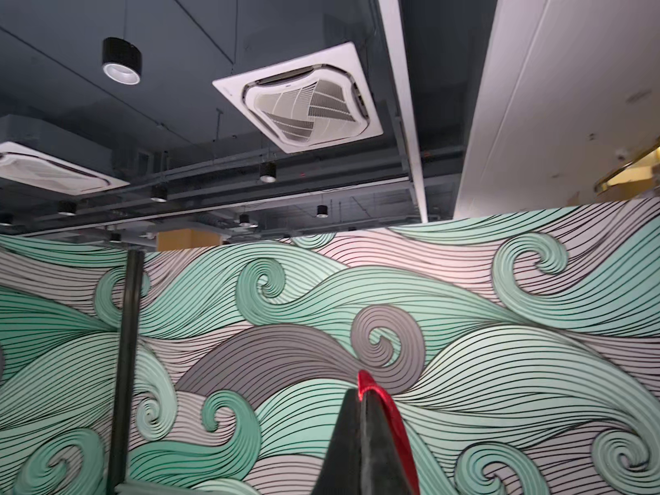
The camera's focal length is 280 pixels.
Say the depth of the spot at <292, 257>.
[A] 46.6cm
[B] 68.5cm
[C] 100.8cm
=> B
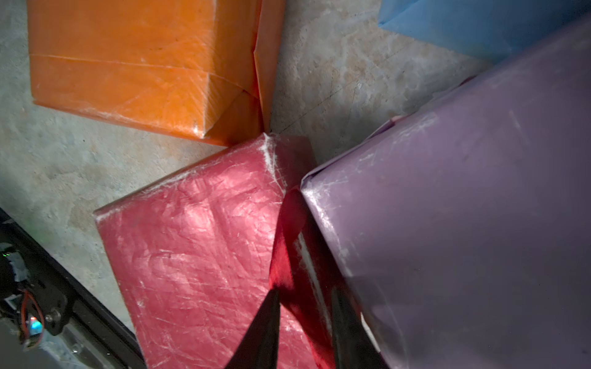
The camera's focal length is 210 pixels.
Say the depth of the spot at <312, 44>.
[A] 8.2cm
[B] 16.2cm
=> B
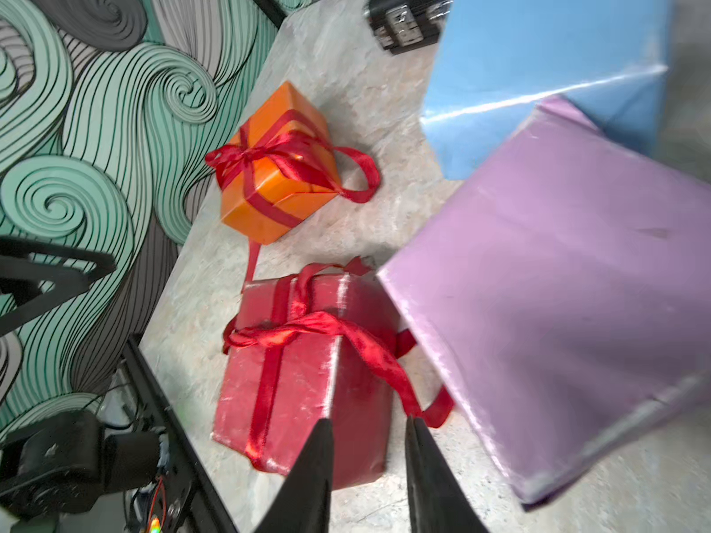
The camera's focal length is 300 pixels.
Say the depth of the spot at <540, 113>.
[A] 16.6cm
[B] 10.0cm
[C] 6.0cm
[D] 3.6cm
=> A
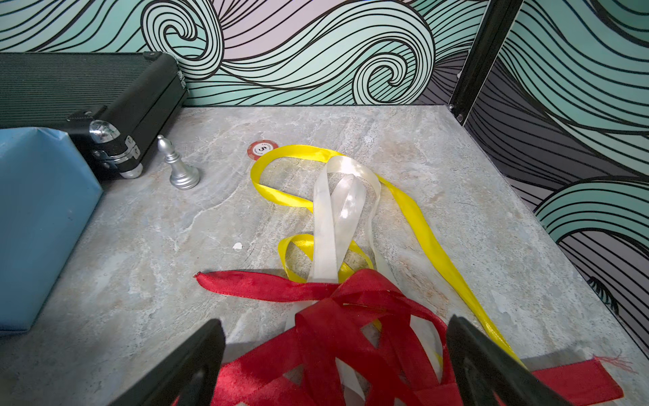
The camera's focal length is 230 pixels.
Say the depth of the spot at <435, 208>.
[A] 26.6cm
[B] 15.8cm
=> A
